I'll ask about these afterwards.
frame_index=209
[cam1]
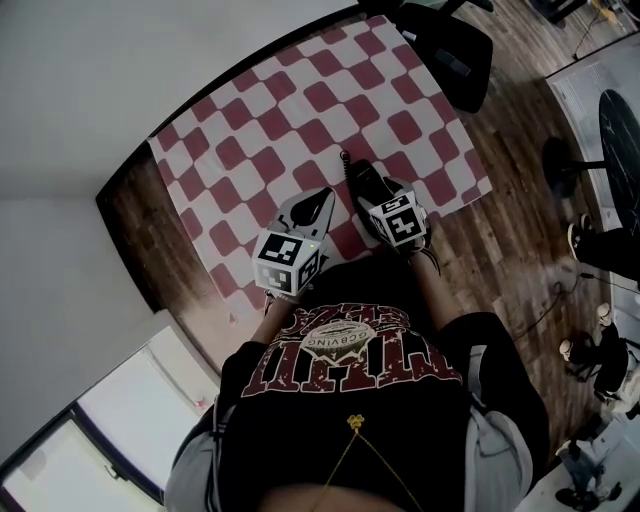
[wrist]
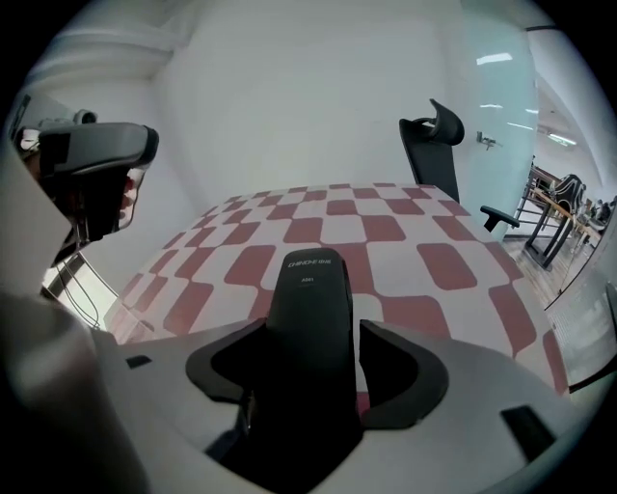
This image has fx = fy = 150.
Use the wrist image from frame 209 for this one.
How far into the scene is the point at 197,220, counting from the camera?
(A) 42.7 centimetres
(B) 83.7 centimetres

A

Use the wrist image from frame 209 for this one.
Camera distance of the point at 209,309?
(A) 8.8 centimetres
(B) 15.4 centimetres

B

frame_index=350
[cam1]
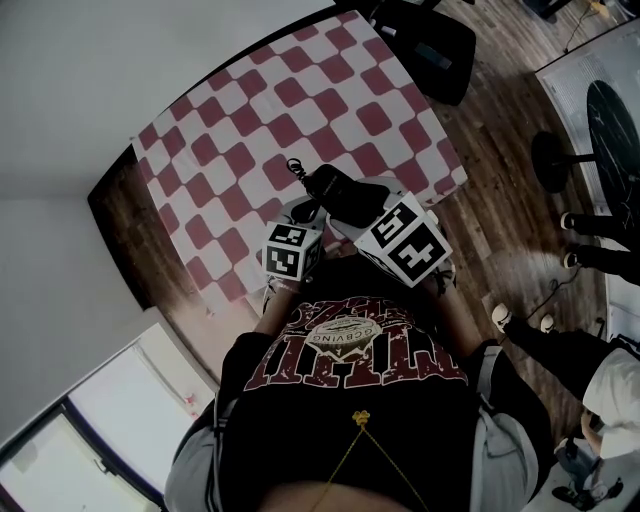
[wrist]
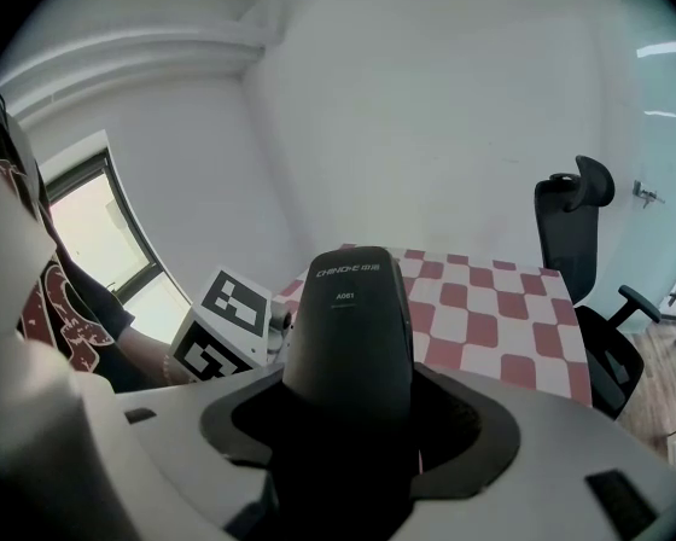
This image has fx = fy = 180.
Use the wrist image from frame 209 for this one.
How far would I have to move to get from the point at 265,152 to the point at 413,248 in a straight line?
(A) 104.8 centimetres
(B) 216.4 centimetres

A

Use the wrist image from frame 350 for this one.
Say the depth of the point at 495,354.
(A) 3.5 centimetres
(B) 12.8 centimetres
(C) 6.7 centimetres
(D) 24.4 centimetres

D

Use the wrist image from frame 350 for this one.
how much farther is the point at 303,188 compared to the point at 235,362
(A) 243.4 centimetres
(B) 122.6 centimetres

B

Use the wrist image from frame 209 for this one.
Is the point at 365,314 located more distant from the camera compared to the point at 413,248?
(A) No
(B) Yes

A

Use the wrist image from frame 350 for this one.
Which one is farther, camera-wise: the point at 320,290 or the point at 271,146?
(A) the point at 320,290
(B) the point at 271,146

B

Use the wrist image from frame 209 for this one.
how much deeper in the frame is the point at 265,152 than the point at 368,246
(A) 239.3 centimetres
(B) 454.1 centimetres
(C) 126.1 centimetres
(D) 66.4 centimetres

D

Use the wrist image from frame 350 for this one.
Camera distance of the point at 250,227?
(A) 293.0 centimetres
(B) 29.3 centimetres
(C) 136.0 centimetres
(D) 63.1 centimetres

C

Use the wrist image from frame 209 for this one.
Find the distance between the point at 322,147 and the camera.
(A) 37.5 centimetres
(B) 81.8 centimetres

B

